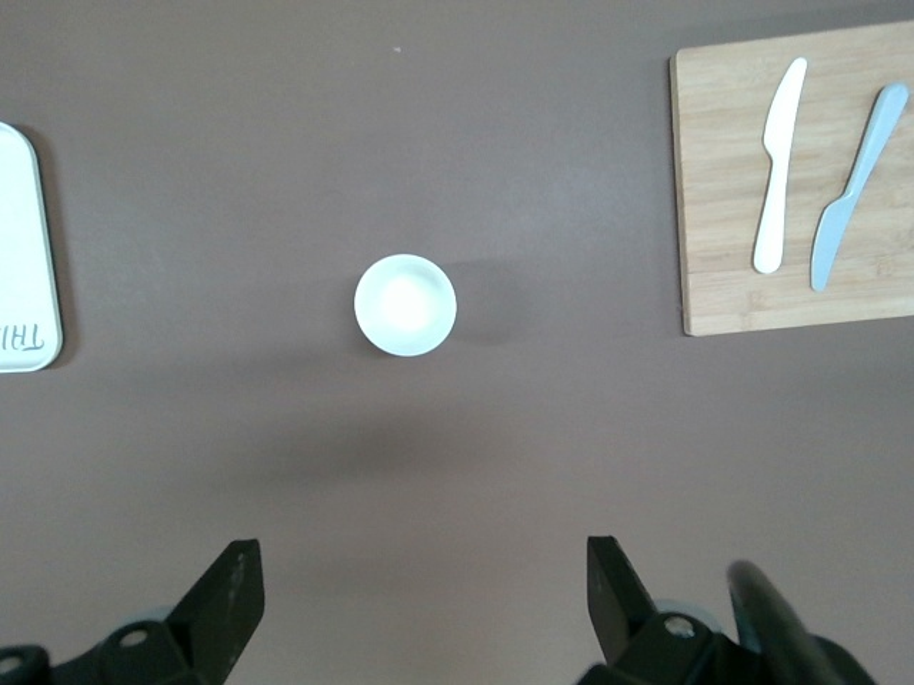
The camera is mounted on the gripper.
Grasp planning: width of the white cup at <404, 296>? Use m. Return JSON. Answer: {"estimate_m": 0.076}
